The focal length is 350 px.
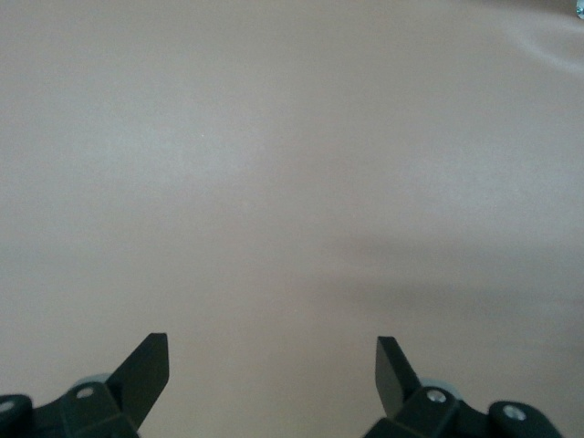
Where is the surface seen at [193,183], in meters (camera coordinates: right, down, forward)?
(-0.172, -0.066, 0.601)

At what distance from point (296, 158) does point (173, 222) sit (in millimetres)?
236

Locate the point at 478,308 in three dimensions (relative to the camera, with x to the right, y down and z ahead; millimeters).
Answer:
(323, 151, 618)

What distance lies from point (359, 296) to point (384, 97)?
342 mm

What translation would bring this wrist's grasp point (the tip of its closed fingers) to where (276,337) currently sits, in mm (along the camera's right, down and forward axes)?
(-21, 139, 457)

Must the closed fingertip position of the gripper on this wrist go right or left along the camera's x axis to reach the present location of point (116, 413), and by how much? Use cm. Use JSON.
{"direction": "left", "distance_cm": 3.4}

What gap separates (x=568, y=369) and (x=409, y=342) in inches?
11.38

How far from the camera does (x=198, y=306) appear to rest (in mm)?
616

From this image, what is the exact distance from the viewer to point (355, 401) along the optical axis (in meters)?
0.629

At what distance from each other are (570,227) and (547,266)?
7.9 cm

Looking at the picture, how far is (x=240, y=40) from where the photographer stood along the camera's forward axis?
58.4 cm

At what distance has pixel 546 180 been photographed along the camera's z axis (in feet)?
1.978

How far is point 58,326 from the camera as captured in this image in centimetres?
61.6

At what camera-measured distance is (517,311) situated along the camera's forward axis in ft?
2.026

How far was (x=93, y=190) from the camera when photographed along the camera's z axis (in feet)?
1.967

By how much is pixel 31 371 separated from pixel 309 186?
58.9 cm

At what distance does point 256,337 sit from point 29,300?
0.401 meters

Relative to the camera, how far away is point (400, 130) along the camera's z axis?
0.598 meters

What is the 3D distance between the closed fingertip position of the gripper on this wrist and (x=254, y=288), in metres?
0.458

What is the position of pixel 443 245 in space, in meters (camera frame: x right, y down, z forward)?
(0.258, 0.040, 0.611)

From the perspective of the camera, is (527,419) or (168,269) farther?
(168,269)

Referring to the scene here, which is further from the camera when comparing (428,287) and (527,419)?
(428,287)

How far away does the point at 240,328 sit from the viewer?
2.033 feet

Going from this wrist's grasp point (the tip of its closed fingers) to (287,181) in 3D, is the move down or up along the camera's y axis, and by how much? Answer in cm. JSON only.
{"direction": "up", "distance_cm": 13.3}

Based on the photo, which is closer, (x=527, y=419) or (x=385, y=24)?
(x=527, y=419)
